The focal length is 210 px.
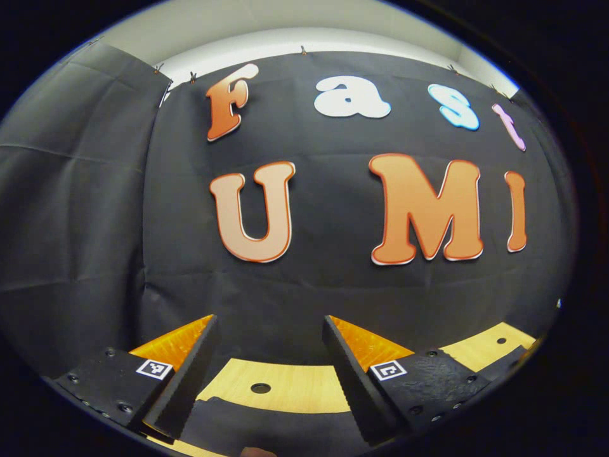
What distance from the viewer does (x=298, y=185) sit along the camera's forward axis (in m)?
0.509

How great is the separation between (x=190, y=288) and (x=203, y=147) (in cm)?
54.6

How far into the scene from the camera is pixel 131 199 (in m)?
0.520

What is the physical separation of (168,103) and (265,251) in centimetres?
83.4

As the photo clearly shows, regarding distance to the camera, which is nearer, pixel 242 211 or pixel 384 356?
pixel 384 356

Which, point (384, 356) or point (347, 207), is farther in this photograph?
point (347, 207)

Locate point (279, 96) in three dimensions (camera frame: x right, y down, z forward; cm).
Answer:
(-5.8, -47.8, 51.9)

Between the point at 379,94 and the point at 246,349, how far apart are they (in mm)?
998

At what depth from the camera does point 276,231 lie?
519mm

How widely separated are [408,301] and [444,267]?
5.67 inches

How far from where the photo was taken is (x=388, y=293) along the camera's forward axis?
1.556 ft

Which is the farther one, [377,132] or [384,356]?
[377,132]

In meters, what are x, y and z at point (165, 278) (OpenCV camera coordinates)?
(-0.457, 0.190, 0.540)

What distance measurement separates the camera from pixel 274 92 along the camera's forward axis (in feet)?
1.708

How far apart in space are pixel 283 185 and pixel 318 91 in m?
0.370

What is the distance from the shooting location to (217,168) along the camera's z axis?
572mm

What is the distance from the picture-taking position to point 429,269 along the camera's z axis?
456mm

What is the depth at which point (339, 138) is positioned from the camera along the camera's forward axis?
487 mm

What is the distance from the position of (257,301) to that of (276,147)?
496 millimetres

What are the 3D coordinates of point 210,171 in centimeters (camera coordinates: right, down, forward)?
(-29.3, -21.3, 57.7)

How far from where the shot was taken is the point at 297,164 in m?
0.510
